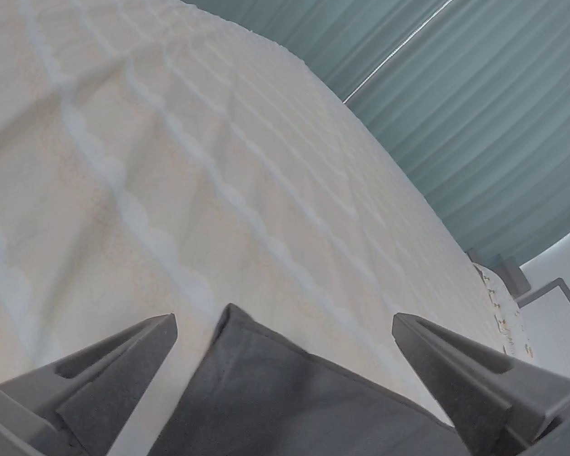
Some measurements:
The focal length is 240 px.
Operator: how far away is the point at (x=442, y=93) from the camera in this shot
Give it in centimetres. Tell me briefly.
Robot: Estimated at 105.9 cm.
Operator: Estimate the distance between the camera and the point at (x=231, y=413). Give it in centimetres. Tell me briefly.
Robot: Maybe 9.6 cm.
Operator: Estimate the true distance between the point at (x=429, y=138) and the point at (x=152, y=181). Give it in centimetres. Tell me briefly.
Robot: Around 152.4 cm, point to point.
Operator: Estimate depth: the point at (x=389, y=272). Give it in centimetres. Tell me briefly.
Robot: I'd say 30.9 cm.
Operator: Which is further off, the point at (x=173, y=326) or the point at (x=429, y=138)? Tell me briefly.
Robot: I think the point at (x=429, y=138).
